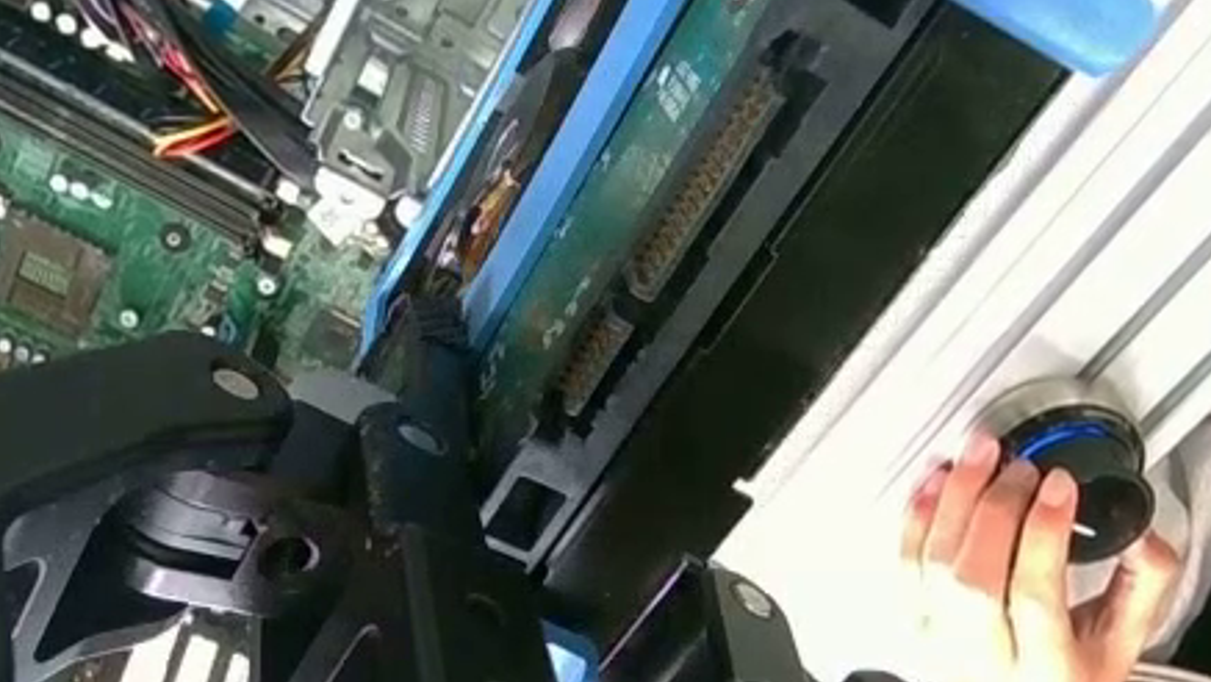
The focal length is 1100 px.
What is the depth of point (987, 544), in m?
0.433
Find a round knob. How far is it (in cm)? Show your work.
Pixel: (1054, 425)
Edge pixels: (1031, 383), (1134, 538)
Size in the image = sqrt((1134 - 1031)**2 + (538 - 383)**2) = 186 px
Real size ~ 7.3 cm
Depth = focal length * real size / size in the image = 1100 * 7.3 / 186 = 43.2 cm
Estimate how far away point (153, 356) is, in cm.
10.6
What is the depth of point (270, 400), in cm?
11.2
